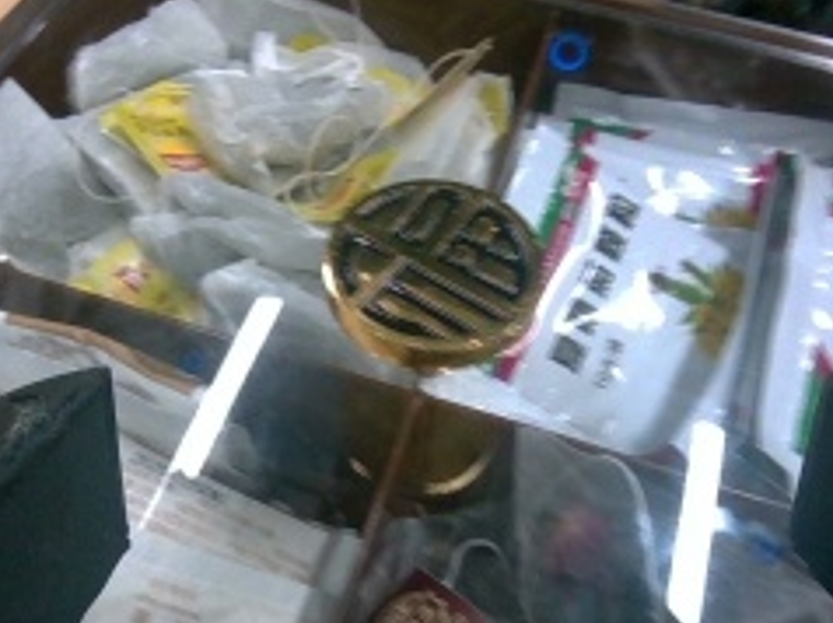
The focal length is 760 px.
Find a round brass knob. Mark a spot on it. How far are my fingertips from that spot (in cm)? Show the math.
Where the fingertips would meet: pixel (453, 429), depth ≈ 11.4 cm
Round brass knob: pixel (435, 274), depth ≈ 11.1 cm
Forward = object depth - fingertip depth = 11.1 - 11.4 = -0.3 cm
Right of the fingertips ≈ -0.3 cm
Down from the fingertips ≈ -2.3 cm
Distance = sqrt(forward^2 + right^2 + down^2) = sqrt((-0.3)^2 + (-0.3)^2 + (-2.3)^2) = 2.3 cm
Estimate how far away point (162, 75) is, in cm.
21.2
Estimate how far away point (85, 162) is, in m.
0.189
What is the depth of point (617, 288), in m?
0.162
